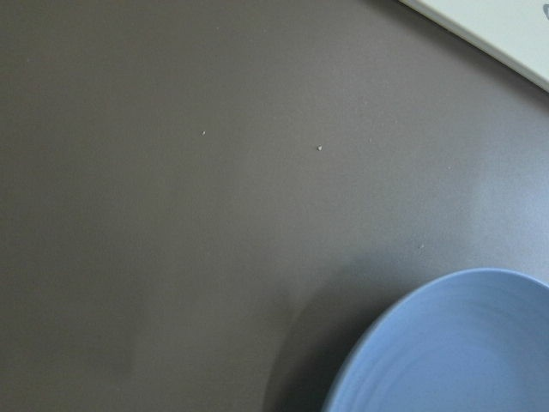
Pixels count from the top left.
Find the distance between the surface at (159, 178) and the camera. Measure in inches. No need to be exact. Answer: It's roughly 8 inches from the lens.
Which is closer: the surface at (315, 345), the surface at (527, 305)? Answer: The surface at (315, 345), by the look of it.
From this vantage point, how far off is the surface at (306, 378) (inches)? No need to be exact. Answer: Looks like 8 inches.
